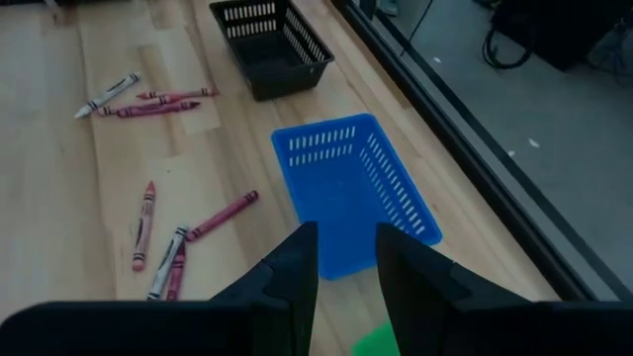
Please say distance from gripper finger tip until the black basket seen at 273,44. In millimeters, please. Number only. 433
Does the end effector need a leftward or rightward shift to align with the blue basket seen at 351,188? right
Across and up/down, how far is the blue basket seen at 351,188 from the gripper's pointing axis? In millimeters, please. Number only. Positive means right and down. [25, 78]
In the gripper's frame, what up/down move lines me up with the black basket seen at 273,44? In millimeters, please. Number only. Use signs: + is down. -76
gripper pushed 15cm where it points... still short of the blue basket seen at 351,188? Yes
